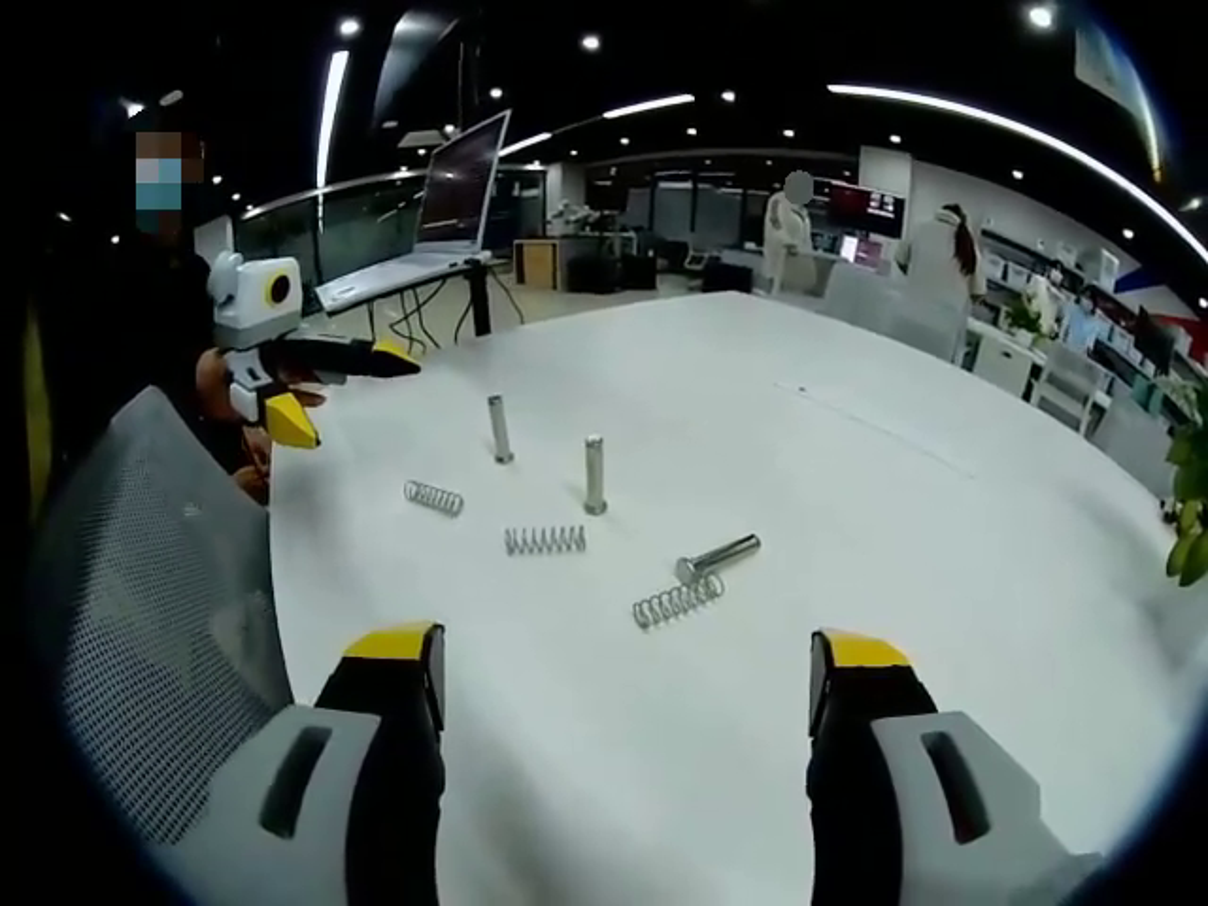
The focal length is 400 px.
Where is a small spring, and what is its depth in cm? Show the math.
Location: (555, 538)
Edges: (504, 542), (583, 538)
Size in the image = sqrt((583 - 504)^2 + (542 - 538)^2) = 79 px
True size: about 5.3 cm
Depth = focal length * true size / size in the image = 400 * 5.3 / 79 = 26.8 cm
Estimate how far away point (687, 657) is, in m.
0.189
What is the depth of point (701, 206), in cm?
496.9
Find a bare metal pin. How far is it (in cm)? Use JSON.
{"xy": [504, 457], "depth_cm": 33.4}
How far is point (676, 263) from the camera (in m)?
5.450
